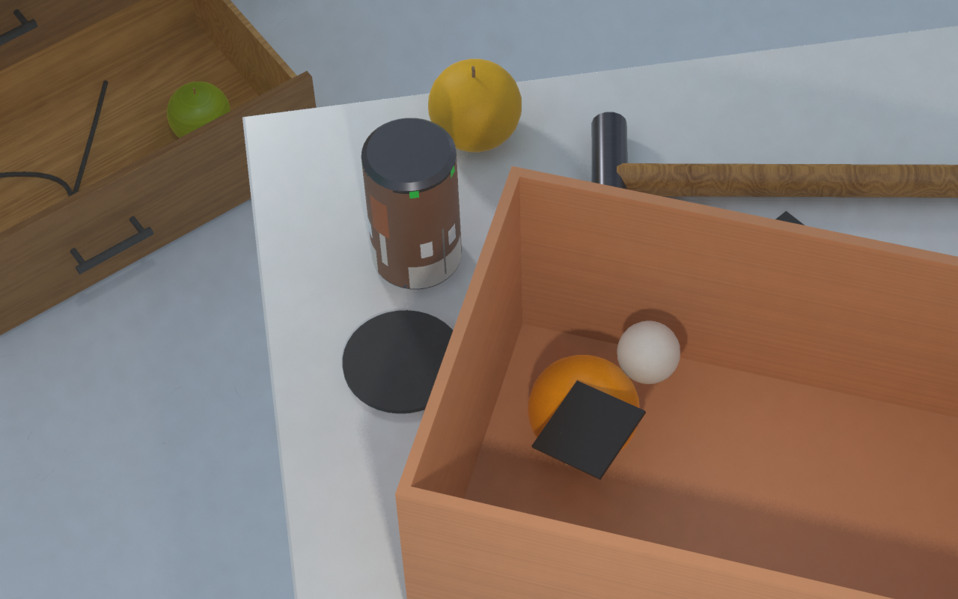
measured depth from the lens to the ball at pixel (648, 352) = 1.48 m
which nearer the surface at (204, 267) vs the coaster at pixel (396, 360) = The coaster at pixel (396, 360)
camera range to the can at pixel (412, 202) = 1.53 m
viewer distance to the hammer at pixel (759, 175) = 1.64 m
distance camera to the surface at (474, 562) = 1.36 m
